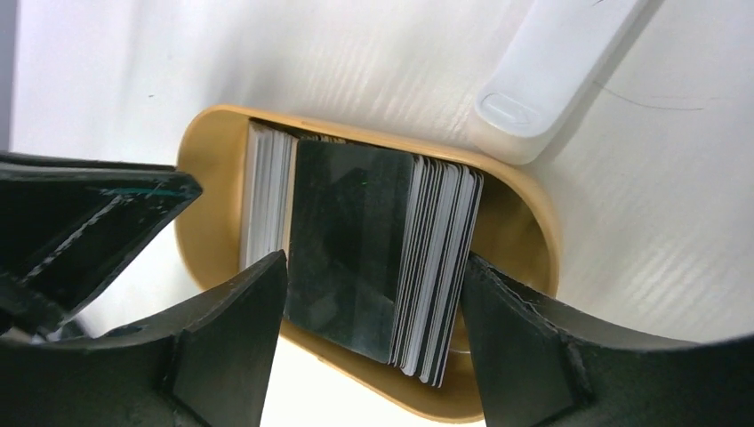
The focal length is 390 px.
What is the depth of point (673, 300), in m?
0.14
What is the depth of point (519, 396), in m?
0.09
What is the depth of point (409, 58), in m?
0.17
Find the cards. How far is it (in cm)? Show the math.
Location: (356, 240)
Edges: (352, 351), (393, 149)
Span in the image = sqrt((393 - 352)**2 + (351 - 149)**2) = 206 px
Actual span ~ 8.5 cm
Distance = focal length * actual span / span in the image = 390 * 8.5 / 206 = 16.1 cm
